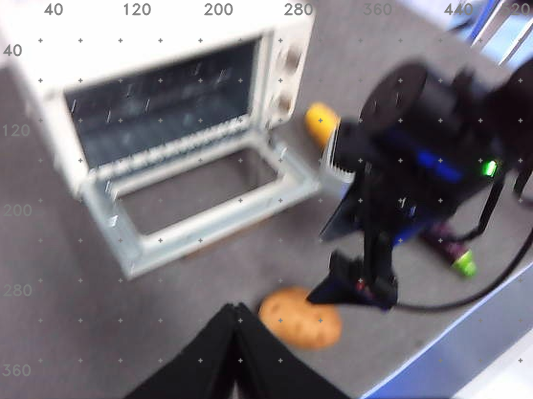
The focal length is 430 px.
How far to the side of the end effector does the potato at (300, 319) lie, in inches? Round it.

Best guess: 3 inches right.

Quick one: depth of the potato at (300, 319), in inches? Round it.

Roughly 20 inches.

